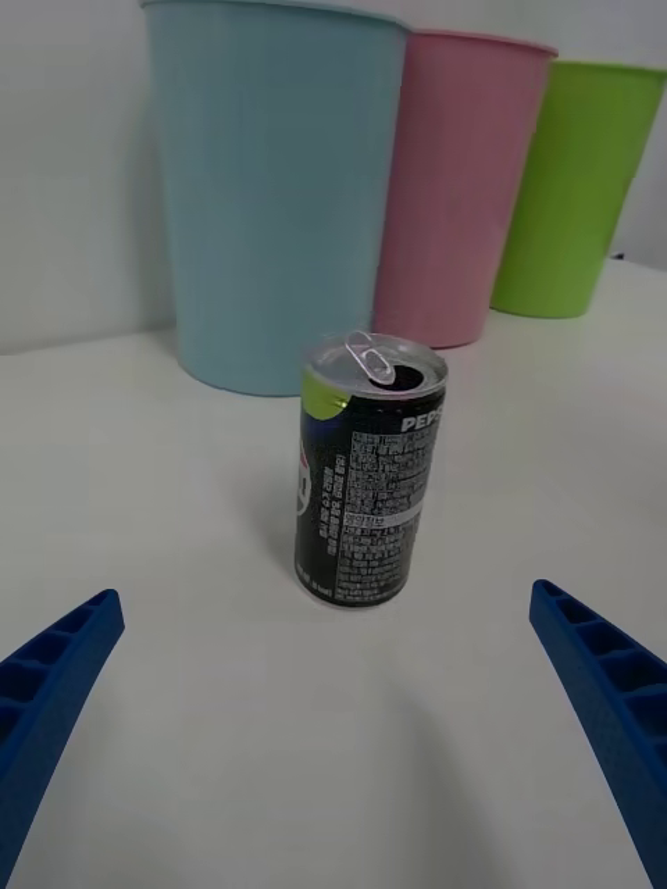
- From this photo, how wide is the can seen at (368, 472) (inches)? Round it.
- 2 inches
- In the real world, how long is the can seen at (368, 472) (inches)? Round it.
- 4 inches
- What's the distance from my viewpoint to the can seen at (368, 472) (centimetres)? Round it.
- 19 centimetres
